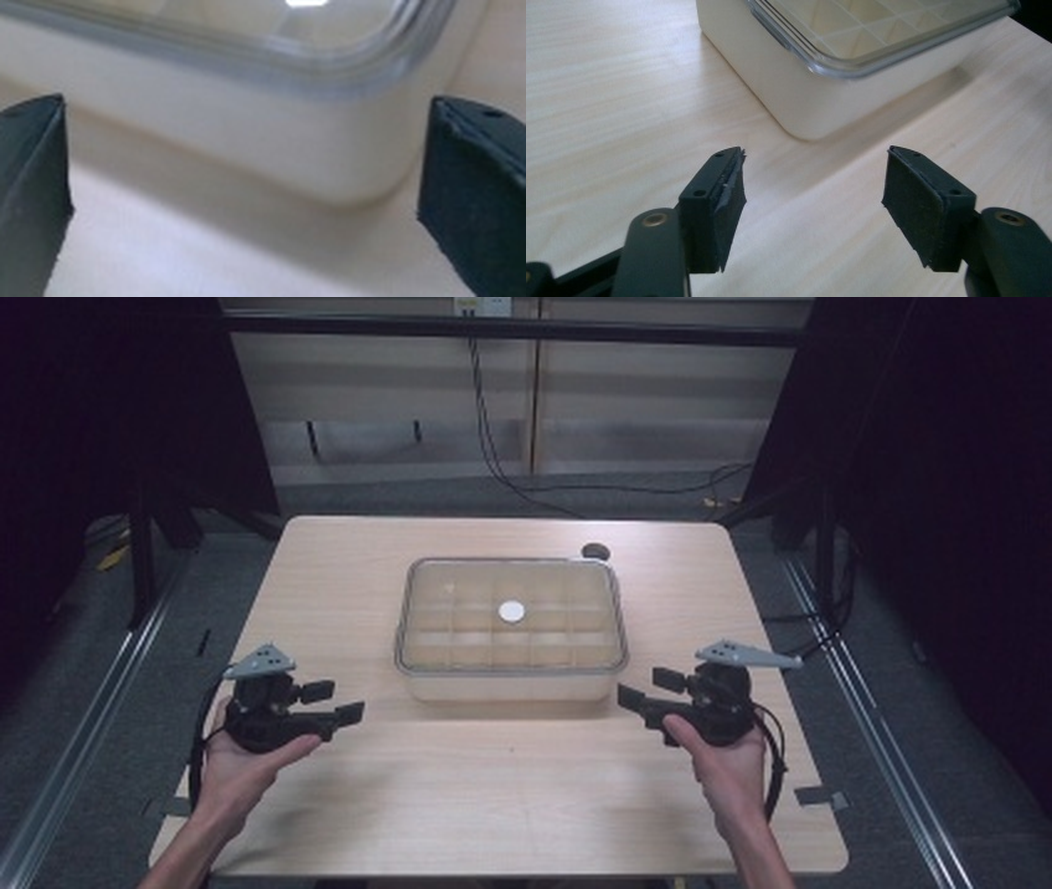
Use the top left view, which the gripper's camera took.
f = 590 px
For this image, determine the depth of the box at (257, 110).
Estimated at 7.9 in.

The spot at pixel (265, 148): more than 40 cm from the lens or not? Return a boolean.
False

